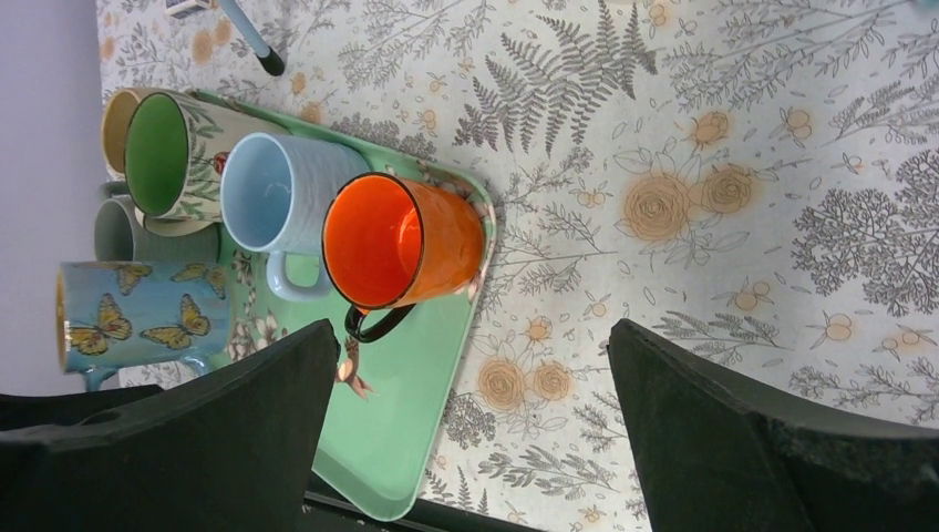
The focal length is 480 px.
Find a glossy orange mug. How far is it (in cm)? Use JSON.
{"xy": [402, 227], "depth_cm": 38.8}
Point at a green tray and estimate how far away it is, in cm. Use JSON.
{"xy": [380, 431], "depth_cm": 42.7}
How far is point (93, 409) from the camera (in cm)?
33.9
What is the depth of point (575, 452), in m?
0.342
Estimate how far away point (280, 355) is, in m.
0.109
